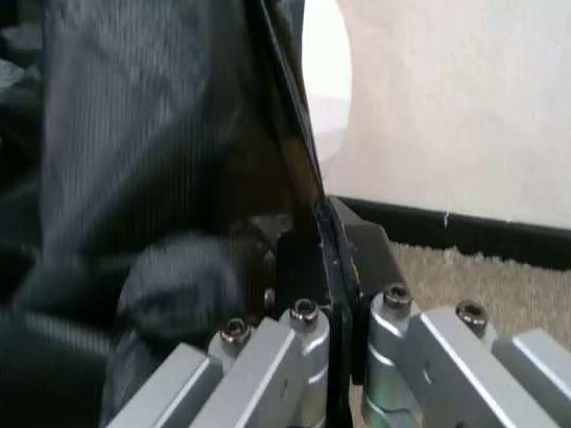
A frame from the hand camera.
What distance is the point at x=552, y=3 from the camera at in metres? Answer: 0.334 m
Which has more distance from the camera: the point at x=431, y=43 or the point at x=396, y=175? Answer: the point at x=396, y=175
depth from camera for the point at x=443, y=98
(in metres) Answer: 0.419 m
Going by depth from the camera, is the point at x=364, y=88 the nearer one relative to the point at x=504, y=1? Reply YES or NO. Answer: NO
Please compute the straight-line distance between the point at x=364, y=88 and the point at x=396, y=175. (in metres) Answer: 0.111 m
